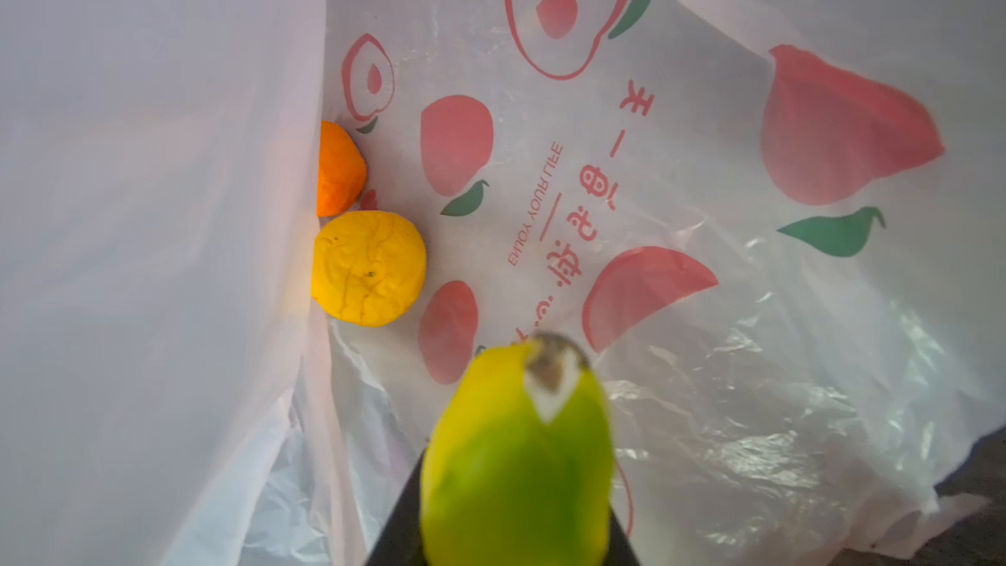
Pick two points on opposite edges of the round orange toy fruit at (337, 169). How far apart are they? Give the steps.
Actual size ≈ 3.0 cm
Opposite edges: (319, 169), (367, 171)
Apparent size = √((367 - 319)² + (171 - 169)²) = 48 px
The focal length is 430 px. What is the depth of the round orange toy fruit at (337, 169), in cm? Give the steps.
Distance from the camera = focal length × actual size / apparent size = 430 × 3.0 / 48 = 26.9 cm
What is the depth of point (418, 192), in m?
0.268
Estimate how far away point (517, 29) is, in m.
0.206
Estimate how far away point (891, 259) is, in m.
0.146
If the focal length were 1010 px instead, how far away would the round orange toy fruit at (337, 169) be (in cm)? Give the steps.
Distance from the camera = focal length × actual size / apparent size = 1010 × 3.0 / 48 = 63.1 cm
